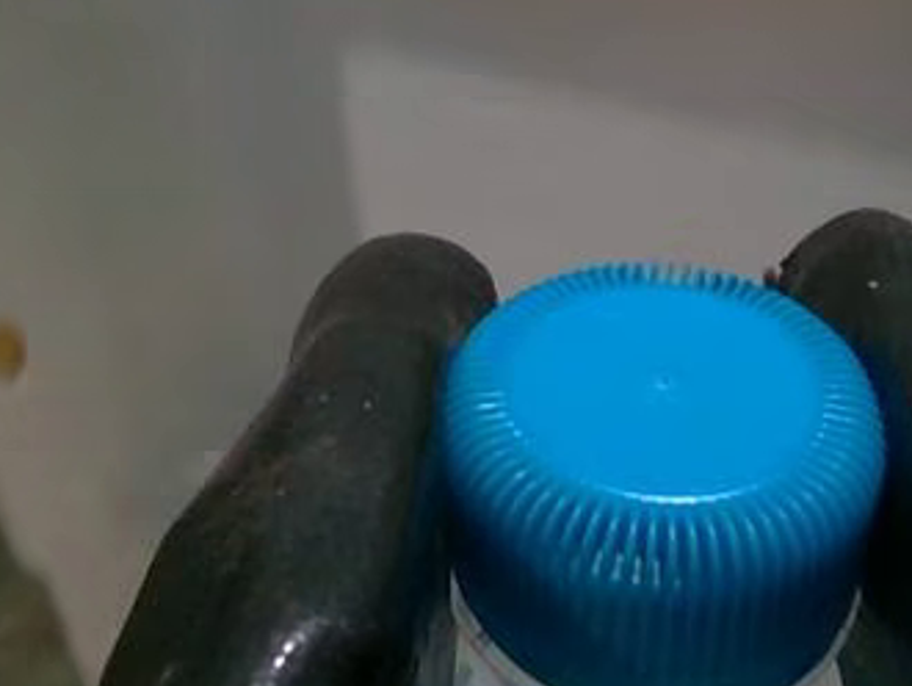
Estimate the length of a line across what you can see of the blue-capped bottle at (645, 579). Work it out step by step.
True size ≈ 2.5 cm
Opposite edges: (457, 579), (858, 579)
Size in pixels = 858 − 457 = 401 px
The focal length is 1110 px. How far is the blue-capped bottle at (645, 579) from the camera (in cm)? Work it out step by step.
Distance = focal length × true size ÷ size in pixels = 1110 × 2.5 ÷ 401 = 6.9 cm
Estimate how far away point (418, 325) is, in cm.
7.7
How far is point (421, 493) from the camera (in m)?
0.07
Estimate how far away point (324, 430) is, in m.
0.07
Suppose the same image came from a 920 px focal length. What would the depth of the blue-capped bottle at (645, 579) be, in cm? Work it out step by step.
Distance = focal length × true size ÷ size in pixels = 920 × 2.5 ÷ 401 = 5.7 cm
